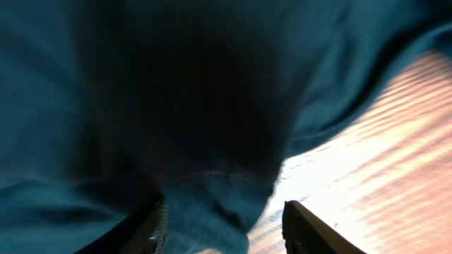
the navy cloth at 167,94 side relative to gripper (left/right) = left
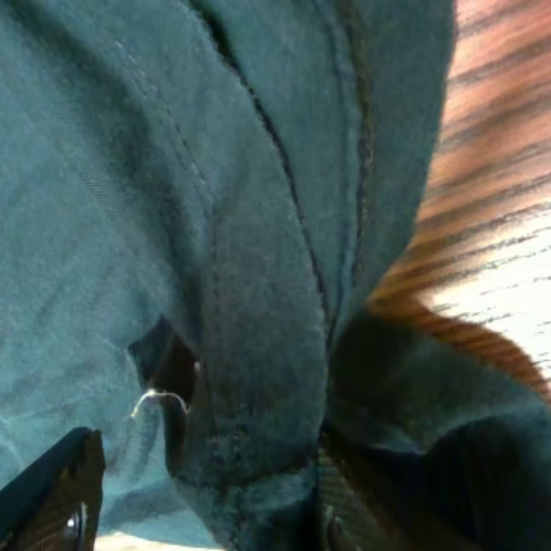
the dark cloth at 46,185 side relative to gripper (left/right) = left
